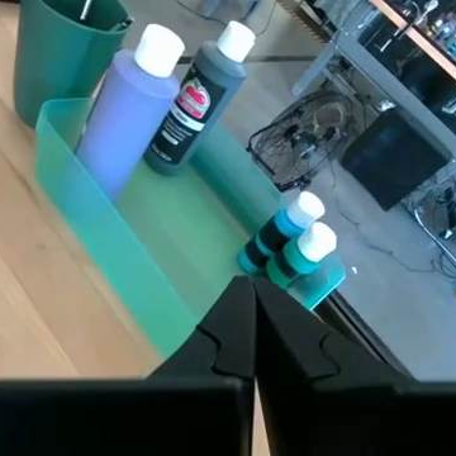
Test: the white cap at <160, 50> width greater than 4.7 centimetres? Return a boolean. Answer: False
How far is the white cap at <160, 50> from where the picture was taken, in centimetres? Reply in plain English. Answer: The photo places the white cap at <160, 50> at a depth of 26.3 centimetres.
